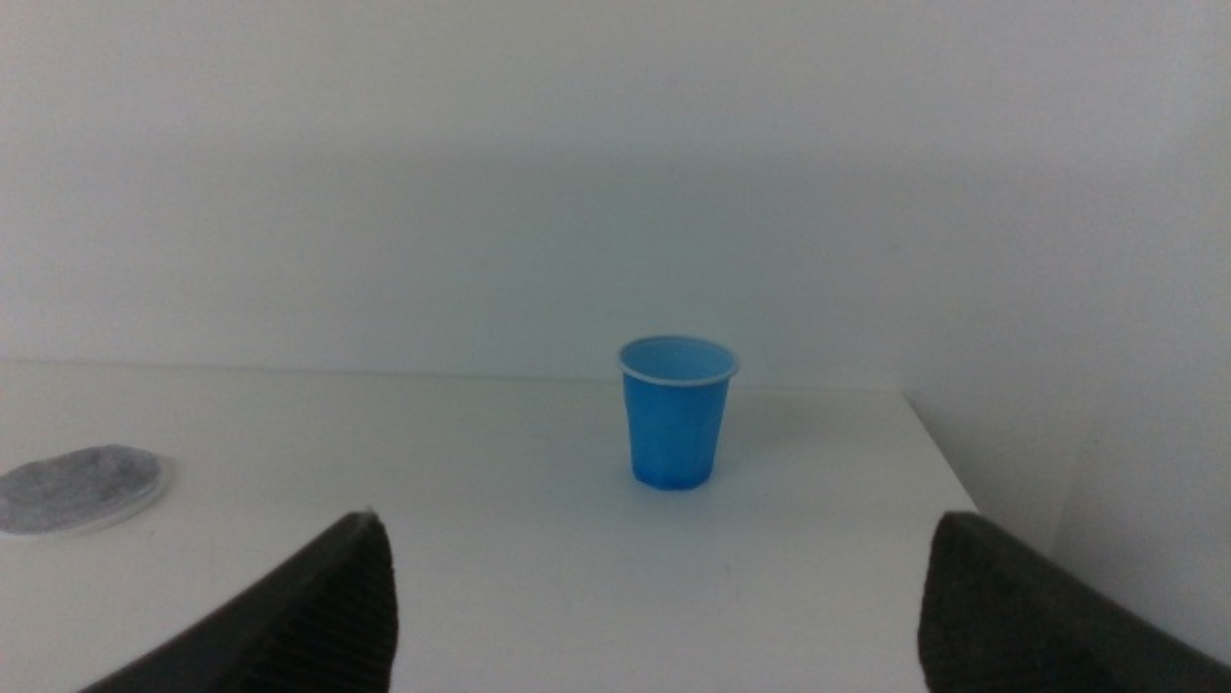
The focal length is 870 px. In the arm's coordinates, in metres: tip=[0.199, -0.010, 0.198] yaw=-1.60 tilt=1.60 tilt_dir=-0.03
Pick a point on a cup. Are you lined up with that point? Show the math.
Cup: at (678, 368)
Where the gripper would land if it went straight down: below the image
Offset right in the image ~ 0.034 m
Offset up in the image ~ 0.395 m
Image right, in the arm's axes = (cos(yaw), sin(yaw)) = (cos(-1.60), sin(-1.60)) = (-0.029, -1.000)
Image up, in the arm's axes = (-sin(yaw), cos(yaw)) = (1.000, -0.029)
Move = offset right * image right + offset up * image up = 0.034 * (-0.029, -1.000) + 0.395 * (1.000, -0.029) = (0.394, -0.045) m
New position = tip + move = (0.199, -0.010) + (0.394, -0.045) = (0.593, -0.055) m
Length of the move = sqrt(0.394**2 + (-0.045)**2) = 0.397 m
Lined up (within 0.02 m)? 0.397 >= 0.02, so no
